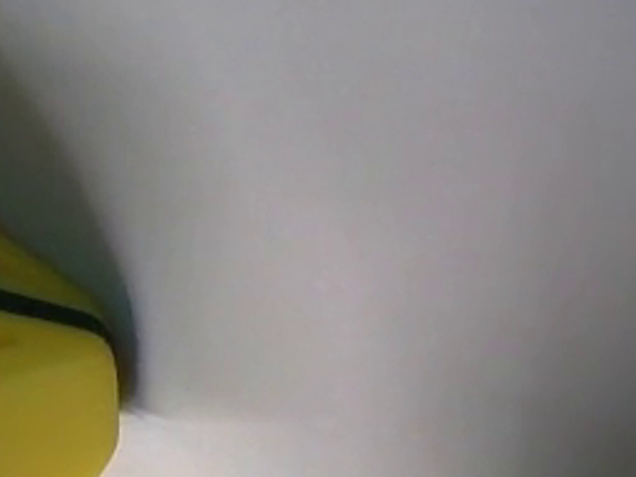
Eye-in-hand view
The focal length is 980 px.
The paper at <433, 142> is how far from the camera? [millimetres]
I'd estimate 75 millimetres.
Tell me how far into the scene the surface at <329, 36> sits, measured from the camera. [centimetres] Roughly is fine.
It's about 8 centimetres away.
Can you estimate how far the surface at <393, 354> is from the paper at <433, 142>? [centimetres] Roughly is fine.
Around 2 centimetres, point to point.
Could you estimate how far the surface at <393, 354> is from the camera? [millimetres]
Estimated at 83 millimetres.
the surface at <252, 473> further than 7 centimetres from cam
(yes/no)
yes
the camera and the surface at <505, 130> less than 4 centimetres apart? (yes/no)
no
